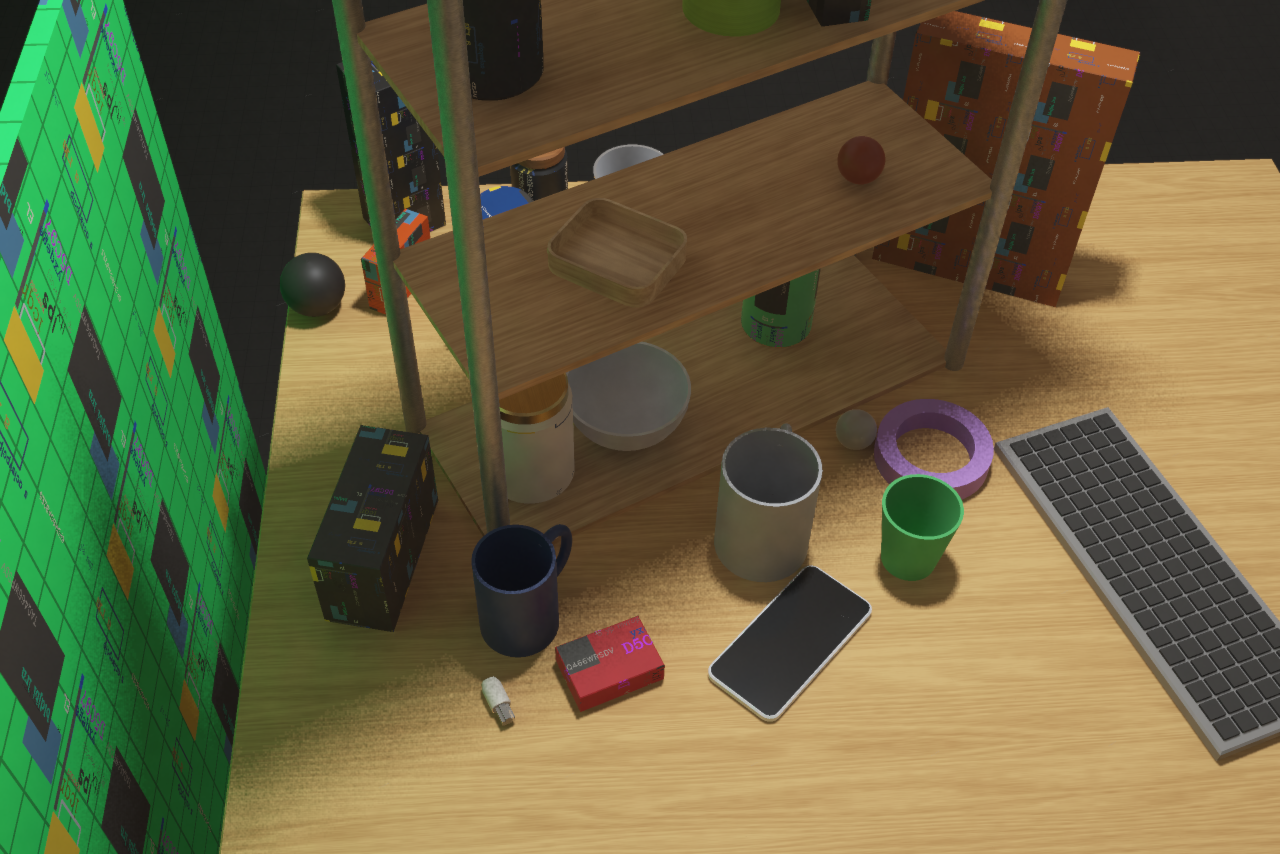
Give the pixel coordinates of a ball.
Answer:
(856,429)

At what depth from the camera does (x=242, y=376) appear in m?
2.446

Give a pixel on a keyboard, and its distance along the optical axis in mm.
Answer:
(1157,575), 1271 mm

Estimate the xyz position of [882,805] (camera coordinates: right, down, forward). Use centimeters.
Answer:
(19.7, 30.7, 114.2)

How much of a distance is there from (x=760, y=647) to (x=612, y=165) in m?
0.605

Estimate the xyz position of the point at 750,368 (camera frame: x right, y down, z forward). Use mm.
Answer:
(113, -60, 1438)

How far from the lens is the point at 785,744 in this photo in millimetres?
1176

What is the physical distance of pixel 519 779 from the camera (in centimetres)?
115.1

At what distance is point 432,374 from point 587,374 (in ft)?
0.549

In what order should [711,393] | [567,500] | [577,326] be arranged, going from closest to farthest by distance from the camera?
[577,326]
[567,500]
[711,393]

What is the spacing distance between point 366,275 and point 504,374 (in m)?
0.393

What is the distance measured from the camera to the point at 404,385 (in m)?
1.324

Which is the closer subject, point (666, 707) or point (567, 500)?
point (666, 707)

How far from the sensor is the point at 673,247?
3.990 ft

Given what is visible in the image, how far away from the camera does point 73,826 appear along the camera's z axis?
1.184 metres

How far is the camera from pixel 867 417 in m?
1.359

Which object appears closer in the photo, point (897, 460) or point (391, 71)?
point (391, 71)

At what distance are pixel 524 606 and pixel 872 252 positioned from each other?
24.96 inches

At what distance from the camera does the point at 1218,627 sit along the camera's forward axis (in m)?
1.237
